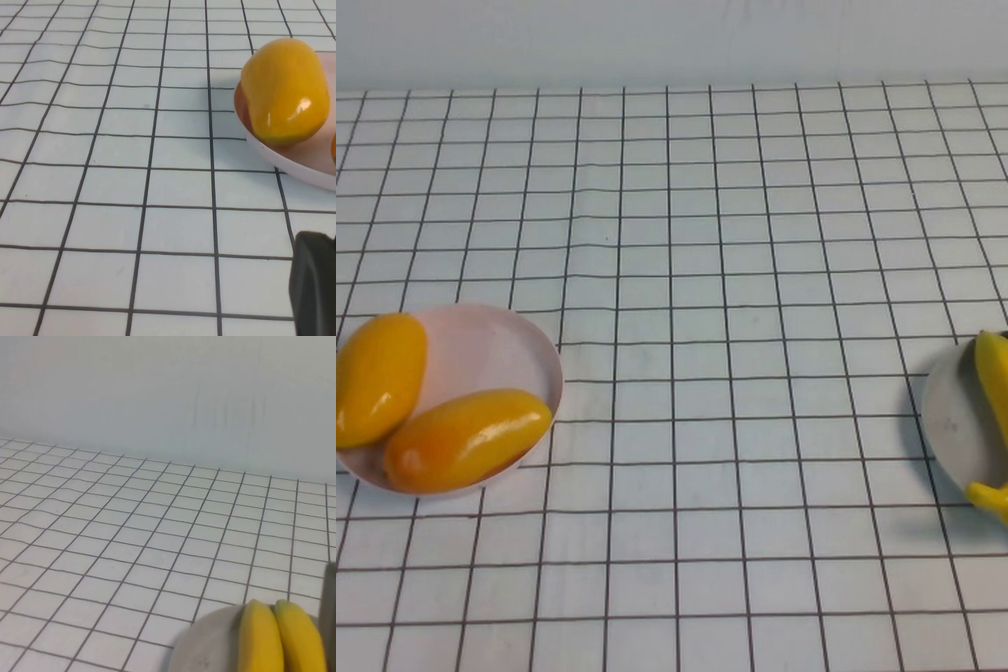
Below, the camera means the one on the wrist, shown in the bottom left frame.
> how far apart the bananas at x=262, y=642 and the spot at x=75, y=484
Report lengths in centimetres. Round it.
approx. 49cm
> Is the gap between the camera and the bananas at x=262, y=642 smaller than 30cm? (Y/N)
N
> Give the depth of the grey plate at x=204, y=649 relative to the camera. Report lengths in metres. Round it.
approx. 0.43m
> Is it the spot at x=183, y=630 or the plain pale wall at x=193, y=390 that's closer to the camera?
the spot at x=183, y=630
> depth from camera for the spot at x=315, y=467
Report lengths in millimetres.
approx. 743mm
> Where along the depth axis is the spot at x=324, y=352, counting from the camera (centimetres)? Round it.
approx. 64cm
